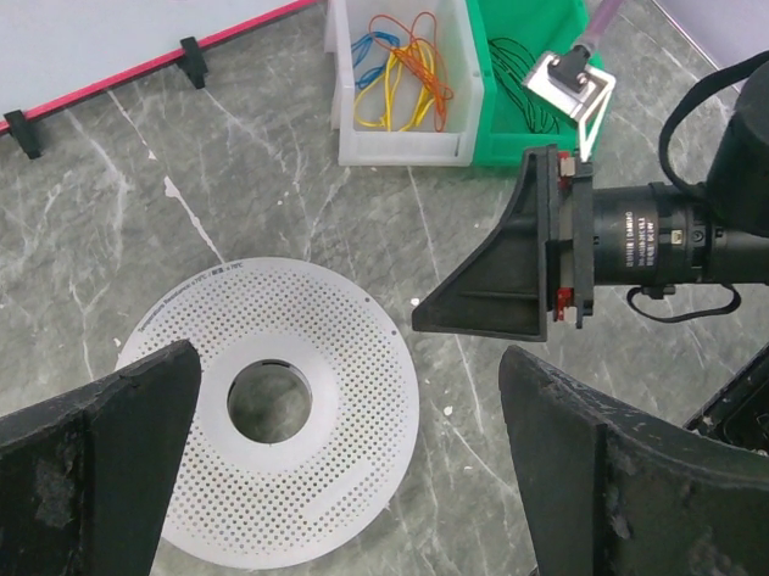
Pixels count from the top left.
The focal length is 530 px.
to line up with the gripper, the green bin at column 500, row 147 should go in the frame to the left.
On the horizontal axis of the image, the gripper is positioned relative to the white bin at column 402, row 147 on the left.
